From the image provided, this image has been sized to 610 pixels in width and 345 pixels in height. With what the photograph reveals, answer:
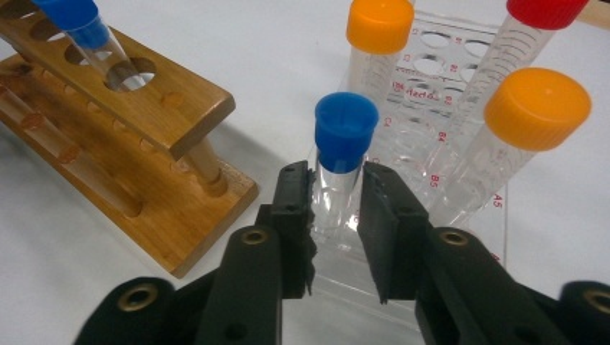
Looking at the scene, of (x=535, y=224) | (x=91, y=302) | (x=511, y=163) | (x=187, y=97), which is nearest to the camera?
(x=511, y=163)

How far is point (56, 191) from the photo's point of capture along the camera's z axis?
0.664ft

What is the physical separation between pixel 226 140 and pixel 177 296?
174mm

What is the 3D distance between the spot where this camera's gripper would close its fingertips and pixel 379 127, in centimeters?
4.6

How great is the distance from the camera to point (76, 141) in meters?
0.21

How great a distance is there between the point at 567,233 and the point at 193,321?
0.22 m

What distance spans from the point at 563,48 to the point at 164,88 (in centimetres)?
33.7

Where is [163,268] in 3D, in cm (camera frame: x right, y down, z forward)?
(-7.9, 5.4, 17.5)

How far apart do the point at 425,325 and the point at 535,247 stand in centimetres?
15.3

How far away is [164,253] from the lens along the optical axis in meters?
0.17

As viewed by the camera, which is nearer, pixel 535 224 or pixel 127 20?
pixel 535 224

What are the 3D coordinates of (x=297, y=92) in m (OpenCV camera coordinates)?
(-0.006, -0.063, 0.250)

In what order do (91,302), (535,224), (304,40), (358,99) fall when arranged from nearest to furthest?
(358,99)
(91,302)
(535,224)
(304,40)

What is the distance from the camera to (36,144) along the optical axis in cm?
20.5

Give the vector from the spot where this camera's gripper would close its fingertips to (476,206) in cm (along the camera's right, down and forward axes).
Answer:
(5.5, 0.6, 0.2)

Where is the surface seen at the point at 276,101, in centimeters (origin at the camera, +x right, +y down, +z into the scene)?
(-2.2, -5.5, 24.5)

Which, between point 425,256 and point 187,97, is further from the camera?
point 187,97

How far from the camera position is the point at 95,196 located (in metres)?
0.18

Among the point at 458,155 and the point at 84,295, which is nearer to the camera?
the point at 458,155

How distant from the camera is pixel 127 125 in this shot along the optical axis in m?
0.13

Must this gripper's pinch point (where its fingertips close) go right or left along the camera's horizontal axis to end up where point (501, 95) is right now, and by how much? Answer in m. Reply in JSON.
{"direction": "right", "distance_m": 0.043}

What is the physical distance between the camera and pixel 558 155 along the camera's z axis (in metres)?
0.21

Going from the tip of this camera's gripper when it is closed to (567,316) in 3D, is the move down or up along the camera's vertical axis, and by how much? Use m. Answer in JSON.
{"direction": "down", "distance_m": 0.019}

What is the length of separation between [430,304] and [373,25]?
0.264 ft

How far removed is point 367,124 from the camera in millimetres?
67

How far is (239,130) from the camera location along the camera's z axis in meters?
0.23

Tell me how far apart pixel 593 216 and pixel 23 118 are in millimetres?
313
